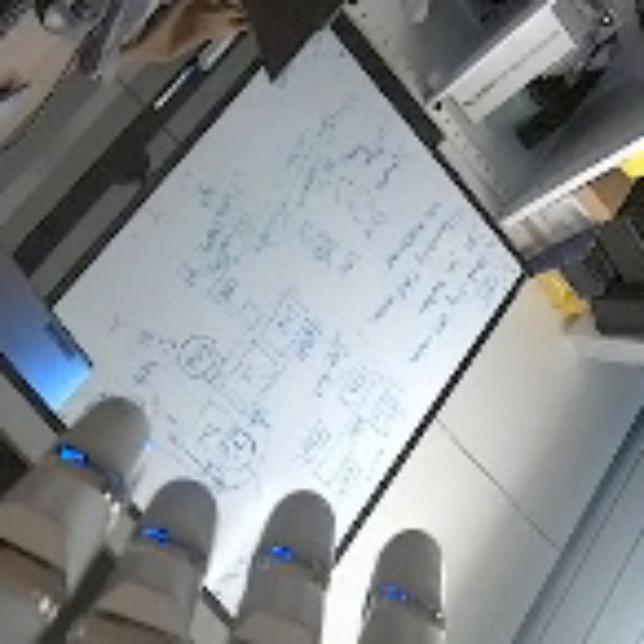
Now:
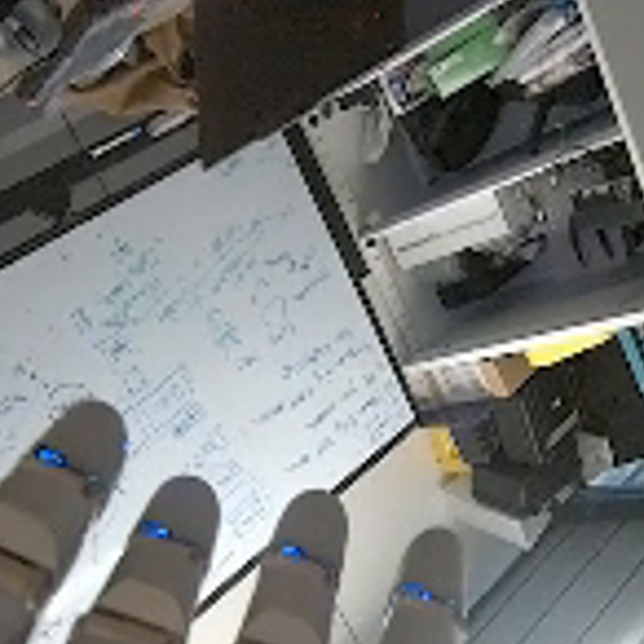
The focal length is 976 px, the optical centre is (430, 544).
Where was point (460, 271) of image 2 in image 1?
[534, 104]
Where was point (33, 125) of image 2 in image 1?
[95, 97]
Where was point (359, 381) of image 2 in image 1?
[460, 250]
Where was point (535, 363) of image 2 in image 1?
[633, 175]
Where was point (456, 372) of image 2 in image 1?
[554, 210]
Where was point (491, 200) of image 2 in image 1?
[550, 18]
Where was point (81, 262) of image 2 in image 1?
[173, 217]
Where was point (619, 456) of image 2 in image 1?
out of view
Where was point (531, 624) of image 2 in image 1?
out of view
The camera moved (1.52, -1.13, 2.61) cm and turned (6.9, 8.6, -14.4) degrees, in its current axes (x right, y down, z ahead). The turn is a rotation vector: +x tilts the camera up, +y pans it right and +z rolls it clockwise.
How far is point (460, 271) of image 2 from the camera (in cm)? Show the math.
Same point in image 1: (534, 104)
Lens distortion: small, but non-square pixels can throw off triangulation
Depth ~ 236.3 cm
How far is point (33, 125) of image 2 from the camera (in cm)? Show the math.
Same point in image 1: (95, 97)
Lens distortion: small, but non-square pixels can throw off triangulation
Depth ~ 180.8 cm
